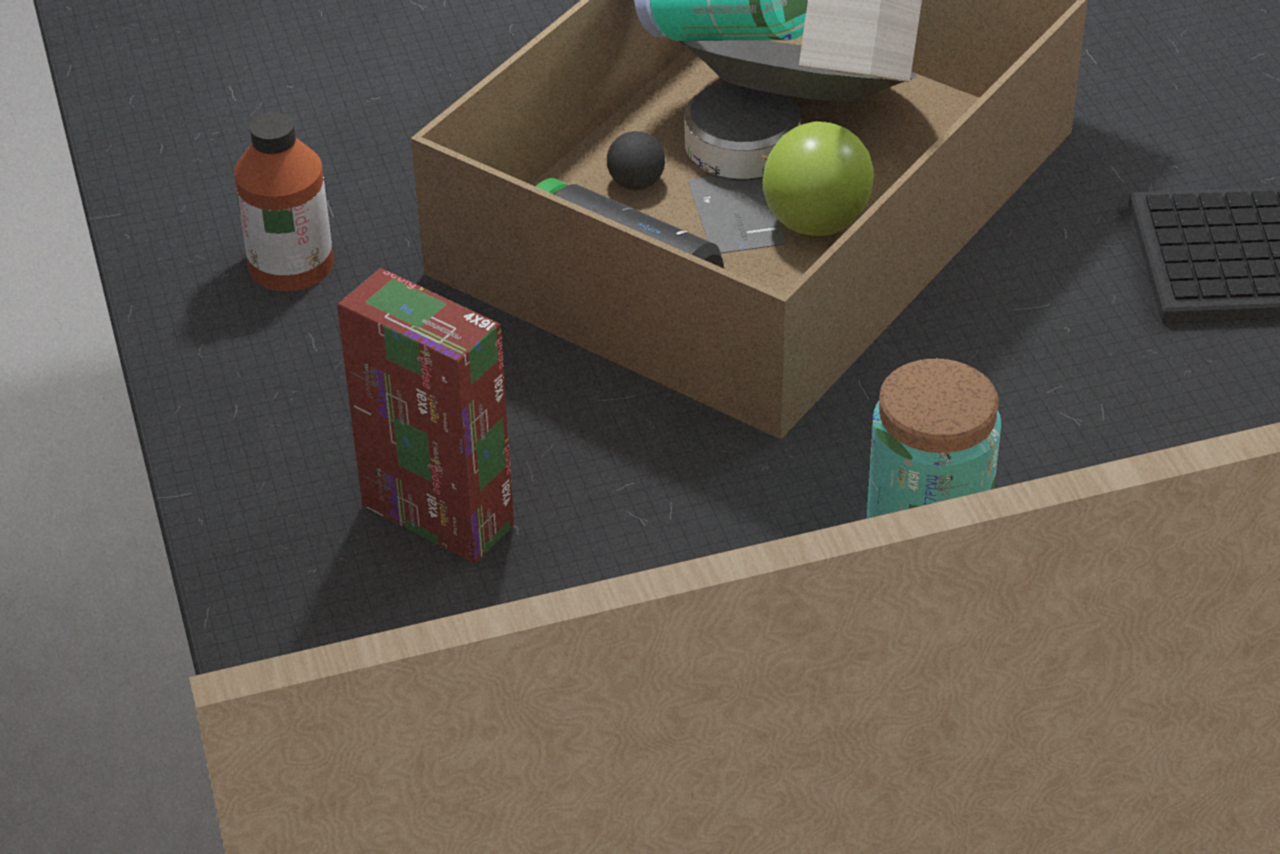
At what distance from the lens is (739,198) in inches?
74.77

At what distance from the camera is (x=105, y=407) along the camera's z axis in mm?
2800

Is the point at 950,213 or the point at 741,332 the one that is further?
the point at 950,213

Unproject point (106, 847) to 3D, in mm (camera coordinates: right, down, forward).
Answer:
(-485, 382, 2377)

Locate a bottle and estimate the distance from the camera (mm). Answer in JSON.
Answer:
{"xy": [283, 207], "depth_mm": 1786}

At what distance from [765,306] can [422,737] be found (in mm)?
448

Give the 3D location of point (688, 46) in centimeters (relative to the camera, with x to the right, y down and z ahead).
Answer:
(3.5, -27.4, 188.7)

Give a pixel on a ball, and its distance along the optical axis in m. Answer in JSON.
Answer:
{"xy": [635, 160], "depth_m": 1.879}

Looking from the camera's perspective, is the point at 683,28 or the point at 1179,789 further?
the point at 683,28

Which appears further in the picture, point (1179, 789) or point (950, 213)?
point (950, 213)

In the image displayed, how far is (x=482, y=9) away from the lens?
2.08 meters

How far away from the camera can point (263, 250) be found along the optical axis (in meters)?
1.82

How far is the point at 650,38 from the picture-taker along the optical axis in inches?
77.89

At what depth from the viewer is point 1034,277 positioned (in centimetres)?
183.7

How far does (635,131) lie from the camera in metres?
1.89

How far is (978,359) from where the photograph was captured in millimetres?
1776

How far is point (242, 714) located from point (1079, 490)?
44.2cm

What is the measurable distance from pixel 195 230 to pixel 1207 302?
28.27 inches

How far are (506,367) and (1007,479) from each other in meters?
0.35
